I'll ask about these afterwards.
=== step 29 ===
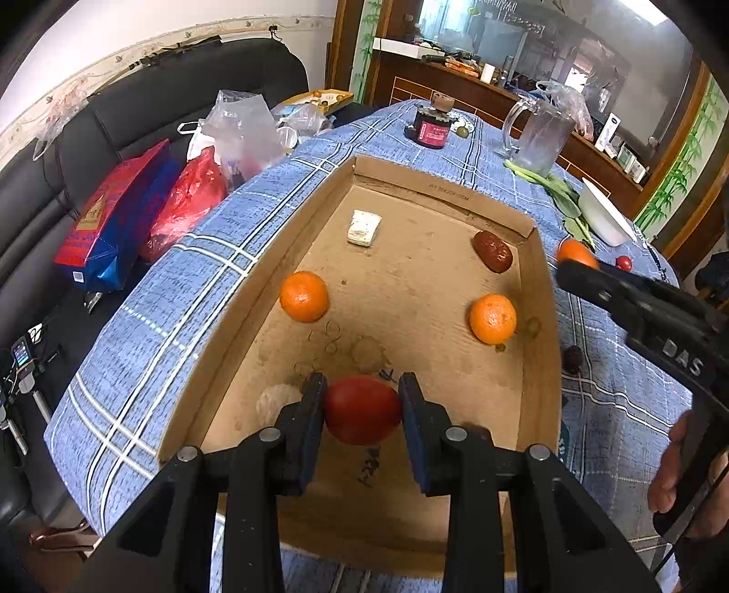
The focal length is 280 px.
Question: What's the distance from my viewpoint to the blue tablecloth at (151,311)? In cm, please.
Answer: 15.4 cm

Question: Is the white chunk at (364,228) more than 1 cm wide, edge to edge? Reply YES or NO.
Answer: YES

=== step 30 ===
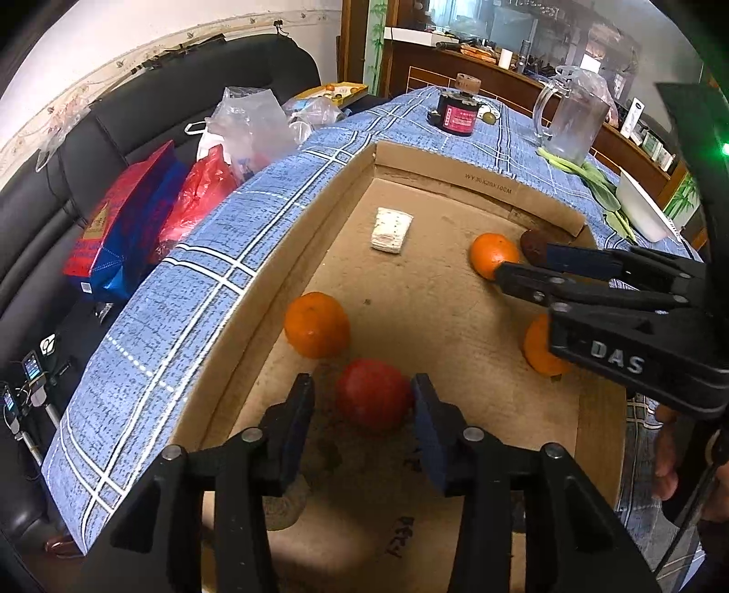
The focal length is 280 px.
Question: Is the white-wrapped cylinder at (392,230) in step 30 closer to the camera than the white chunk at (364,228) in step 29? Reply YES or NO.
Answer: YES

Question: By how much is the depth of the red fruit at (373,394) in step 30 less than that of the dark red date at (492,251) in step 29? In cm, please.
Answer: 12.0 cm

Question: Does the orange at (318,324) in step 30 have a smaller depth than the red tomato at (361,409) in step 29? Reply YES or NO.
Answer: NO

